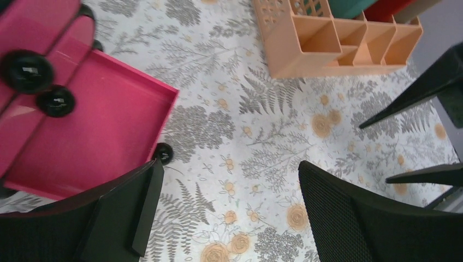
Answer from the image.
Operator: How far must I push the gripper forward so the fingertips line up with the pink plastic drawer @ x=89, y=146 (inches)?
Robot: 3.6
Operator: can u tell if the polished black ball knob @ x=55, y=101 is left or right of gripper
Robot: left
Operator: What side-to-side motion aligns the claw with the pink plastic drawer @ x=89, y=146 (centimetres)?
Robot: left: 17.5
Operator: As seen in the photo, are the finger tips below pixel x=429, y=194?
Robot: no
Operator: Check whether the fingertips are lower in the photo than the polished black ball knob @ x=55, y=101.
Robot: yes
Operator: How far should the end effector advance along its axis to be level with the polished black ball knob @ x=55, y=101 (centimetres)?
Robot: 7.3
